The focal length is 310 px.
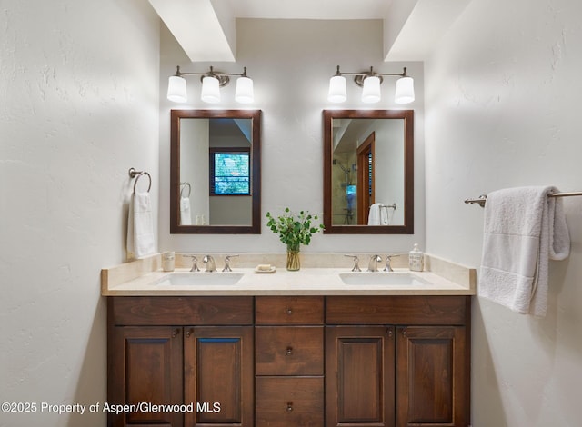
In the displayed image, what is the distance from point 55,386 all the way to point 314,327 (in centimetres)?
110

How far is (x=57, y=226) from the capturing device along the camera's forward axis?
1.21 meters

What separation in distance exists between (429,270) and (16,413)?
208 centimetres

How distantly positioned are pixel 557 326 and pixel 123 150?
6.75 ft

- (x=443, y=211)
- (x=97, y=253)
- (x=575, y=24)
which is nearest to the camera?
(x=575, y=24)

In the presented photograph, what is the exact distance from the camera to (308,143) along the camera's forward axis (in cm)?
211

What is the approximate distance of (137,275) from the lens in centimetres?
181

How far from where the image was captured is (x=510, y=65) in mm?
1253

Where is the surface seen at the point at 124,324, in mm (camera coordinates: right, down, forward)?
(-847, 565, 1563)

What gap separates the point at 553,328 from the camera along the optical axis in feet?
3.50

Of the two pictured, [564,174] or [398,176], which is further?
[398,176]

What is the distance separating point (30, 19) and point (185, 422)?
6.00 ft

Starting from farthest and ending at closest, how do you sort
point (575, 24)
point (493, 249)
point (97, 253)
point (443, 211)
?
point (443, 211)
point (97, 253)
point (493, 249)
point (575, 24)

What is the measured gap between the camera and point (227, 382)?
1.55 m

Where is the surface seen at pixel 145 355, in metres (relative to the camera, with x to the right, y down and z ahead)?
(-0.74, 0.72, 1.56)

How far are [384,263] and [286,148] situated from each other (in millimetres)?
1027

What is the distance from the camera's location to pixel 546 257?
1005 mm

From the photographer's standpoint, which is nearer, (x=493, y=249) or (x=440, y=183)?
(x=493, y=249)

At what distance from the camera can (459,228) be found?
1665mm

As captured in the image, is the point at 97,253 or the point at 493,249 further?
the point at 97,253

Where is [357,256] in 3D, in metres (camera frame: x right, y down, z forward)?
(0.45, 0.29, 2.07)

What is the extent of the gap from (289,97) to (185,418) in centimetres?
198

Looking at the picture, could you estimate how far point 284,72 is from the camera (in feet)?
6.91
